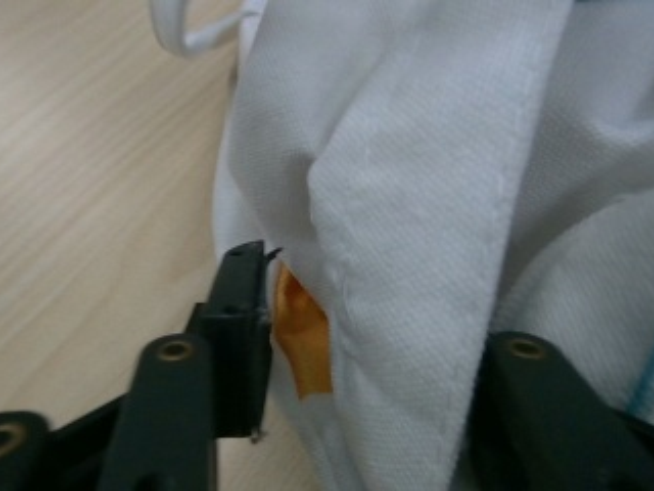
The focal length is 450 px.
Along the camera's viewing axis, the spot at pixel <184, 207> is 0.157 meters out.
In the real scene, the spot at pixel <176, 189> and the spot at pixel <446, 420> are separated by 0.129 meters, point to point.
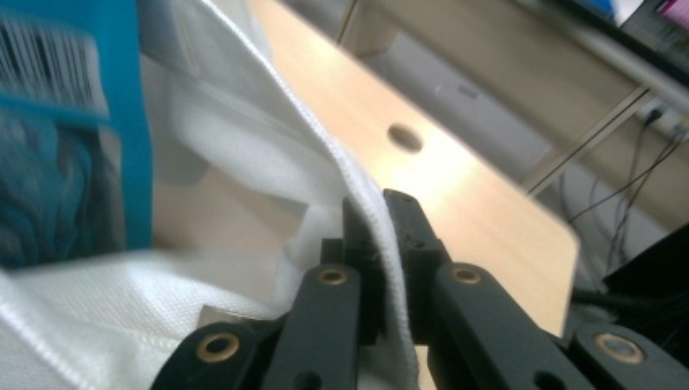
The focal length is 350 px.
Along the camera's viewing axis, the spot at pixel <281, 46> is 0.468 meters out.
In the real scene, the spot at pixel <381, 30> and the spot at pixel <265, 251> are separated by 2.087 meters, point to point.
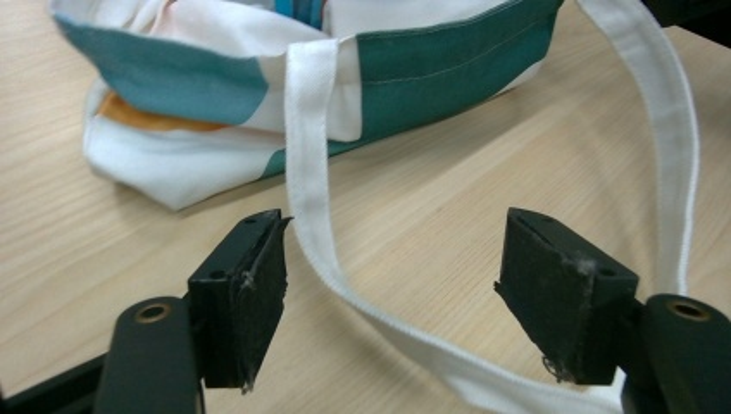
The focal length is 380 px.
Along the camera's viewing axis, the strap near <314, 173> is 0.163 meters out.
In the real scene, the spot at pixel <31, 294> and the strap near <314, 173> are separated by 0.129 meters, point to point.
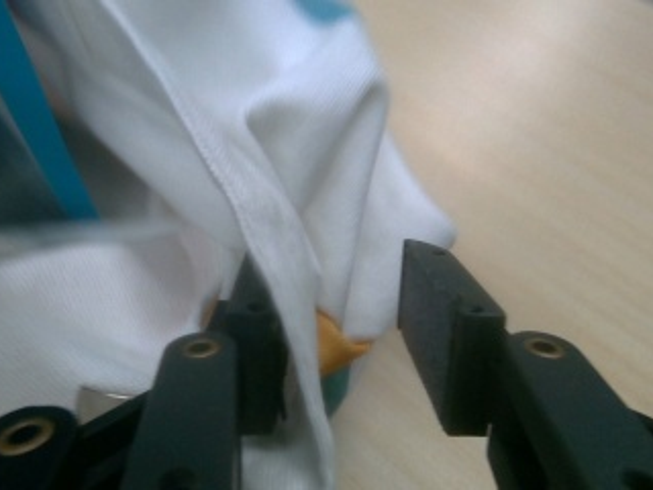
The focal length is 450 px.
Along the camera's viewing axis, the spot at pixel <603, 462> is 0.049 meters out.
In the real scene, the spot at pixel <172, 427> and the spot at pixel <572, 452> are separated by 0.046 meters, point to point.
